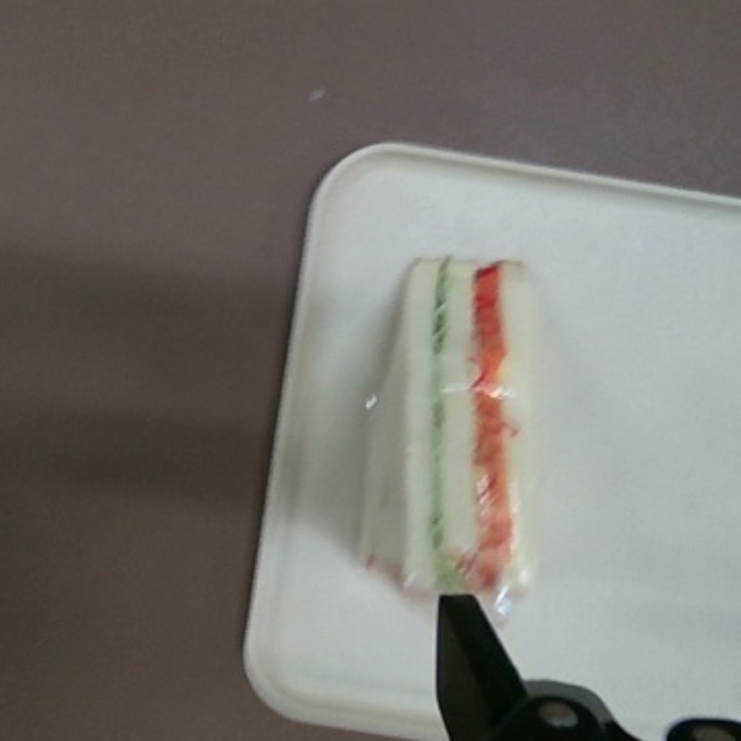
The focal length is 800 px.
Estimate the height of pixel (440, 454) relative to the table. 7.3 centimeters
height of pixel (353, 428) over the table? 0.0 centimeters
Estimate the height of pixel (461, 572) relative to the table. 10.1 centimeters
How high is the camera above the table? 35.5 centimeters
